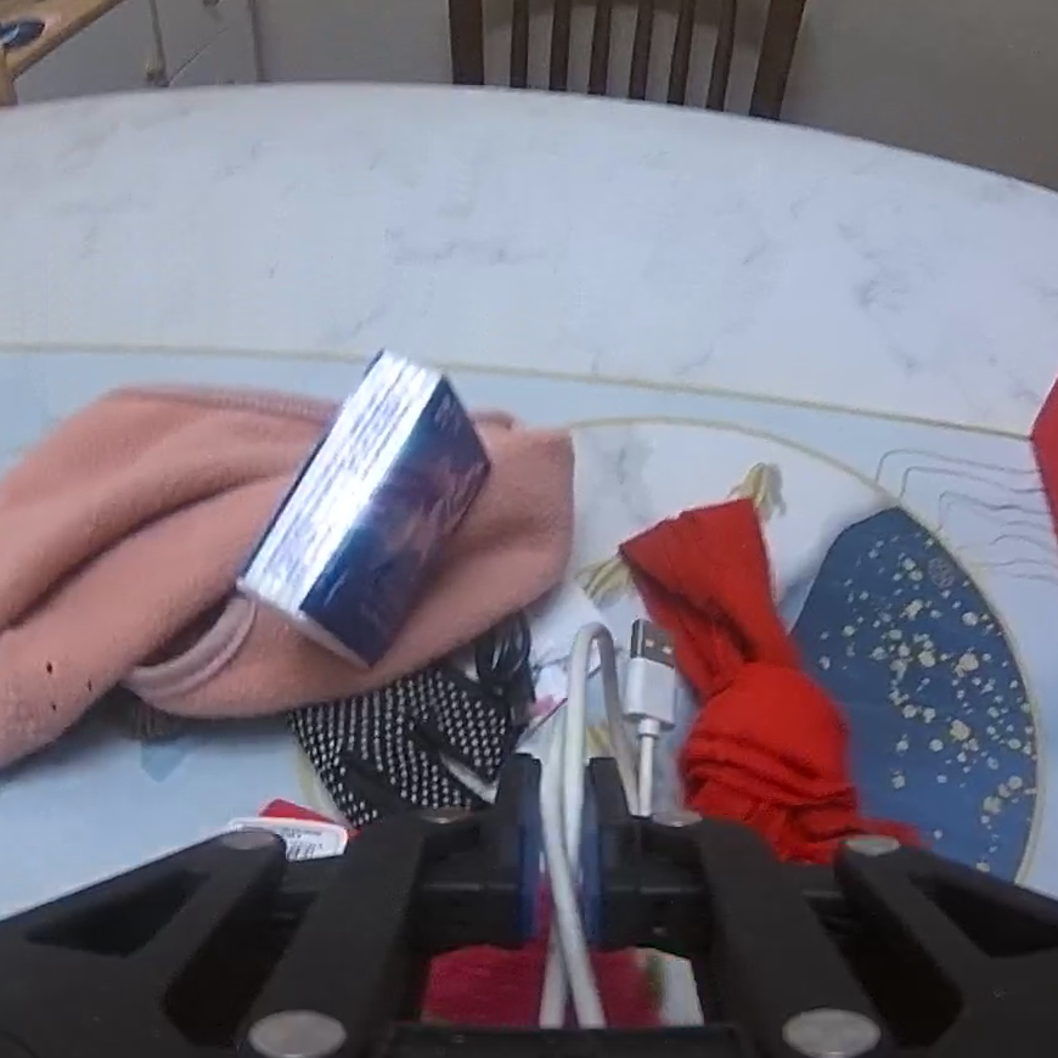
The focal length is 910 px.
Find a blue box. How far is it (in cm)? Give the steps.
Location: (376, 513)
Endpoints: (302, 632), (451, 382)
Apparent size = sqrt((451 - 302)^2 + (632 - 382)^2) = 291 px
True size ≈ 7.5 cm
Distance from the camera = focal length * true size / apparent size = 910 * 7.5 / 291 = 23.5 cm
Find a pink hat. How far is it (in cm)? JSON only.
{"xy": [125, 562], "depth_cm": 25.0}
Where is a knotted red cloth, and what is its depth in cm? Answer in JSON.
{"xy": [758, 707], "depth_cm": 22.9}
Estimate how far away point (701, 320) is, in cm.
40.2
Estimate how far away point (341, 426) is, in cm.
23.0
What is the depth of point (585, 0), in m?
1.004
